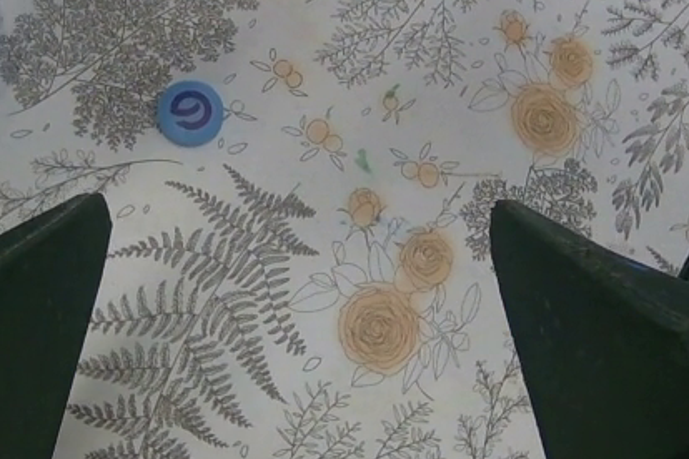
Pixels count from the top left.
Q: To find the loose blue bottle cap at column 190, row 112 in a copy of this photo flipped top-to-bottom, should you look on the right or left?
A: Left
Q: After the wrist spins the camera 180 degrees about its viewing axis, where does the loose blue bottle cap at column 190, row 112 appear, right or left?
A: Right
